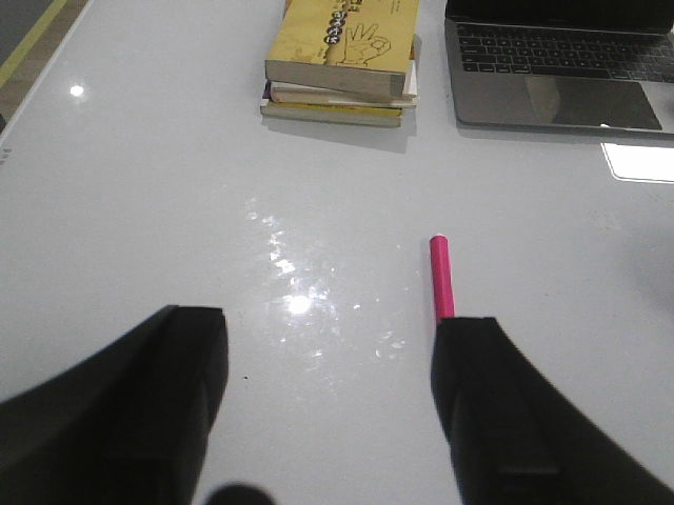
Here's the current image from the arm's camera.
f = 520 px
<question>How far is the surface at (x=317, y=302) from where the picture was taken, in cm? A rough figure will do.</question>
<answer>~43 centimetres.</answer>
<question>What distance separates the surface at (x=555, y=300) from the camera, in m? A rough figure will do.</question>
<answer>~0.44 metres.</answer>
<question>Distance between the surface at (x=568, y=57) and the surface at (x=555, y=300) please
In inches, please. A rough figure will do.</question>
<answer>~14 inches.</answer>
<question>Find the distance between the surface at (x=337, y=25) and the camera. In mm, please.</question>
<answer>~567 millimetres.</answer>
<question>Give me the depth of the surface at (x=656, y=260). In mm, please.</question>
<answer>~466 millimetres.</answer>
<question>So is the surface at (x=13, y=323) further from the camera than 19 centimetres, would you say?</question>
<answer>Yes.</answer>
